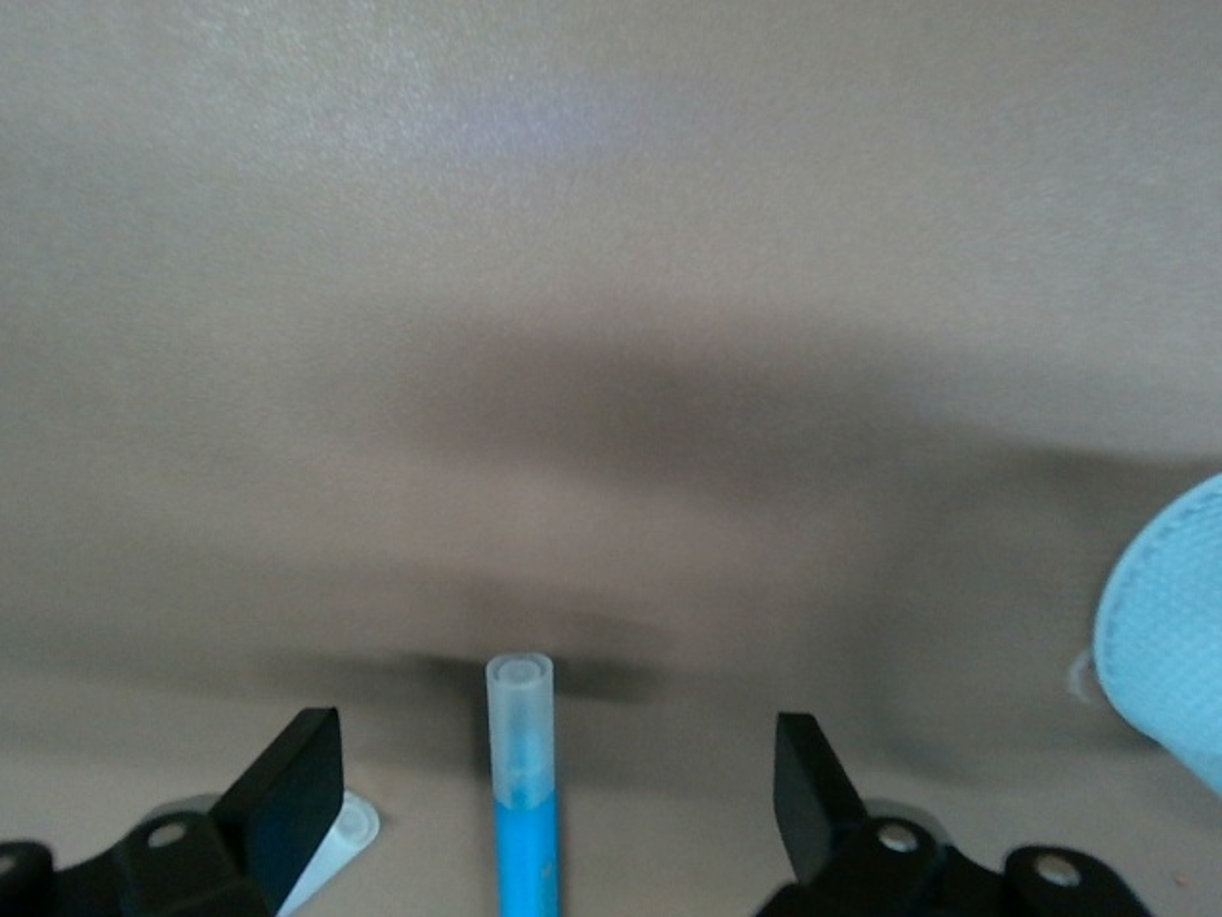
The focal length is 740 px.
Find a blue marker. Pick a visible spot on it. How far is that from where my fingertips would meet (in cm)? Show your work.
Where the fingertips would meet: at (566, 730), depth ≈ 16.4 cm
Blue marker: at (520, 677), depth ≈ 17.5 cm
Forward = object depth - fingertip depth = 17.5 - 16.4 = 1.1 cm
Right of the fingertips ≈ -1.2 cm
Down from the fingertips ≈ -0.9 cm
Total distance = sqrt(forward^2 + right^2 + down^2) = sqrt(1.1^2 + (-1.2)^2 + (-0.9)^2) = 1.9 cm
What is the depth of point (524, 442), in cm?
16.4
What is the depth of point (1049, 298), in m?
0.157
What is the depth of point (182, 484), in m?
0.164
